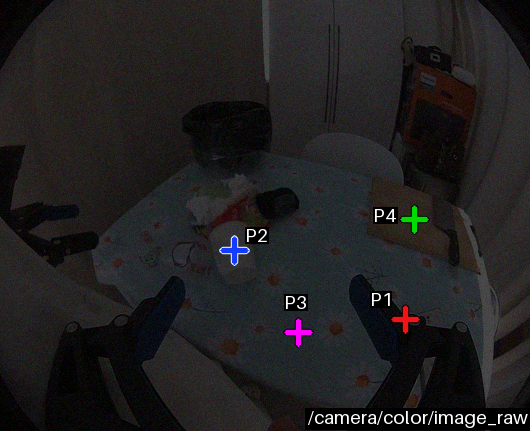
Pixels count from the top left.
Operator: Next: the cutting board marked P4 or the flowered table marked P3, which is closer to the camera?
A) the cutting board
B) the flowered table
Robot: B
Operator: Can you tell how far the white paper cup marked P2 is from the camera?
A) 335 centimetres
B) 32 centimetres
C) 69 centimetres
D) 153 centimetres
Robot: B
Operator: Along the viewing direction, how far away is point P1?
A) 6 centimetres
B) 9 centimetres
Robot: A
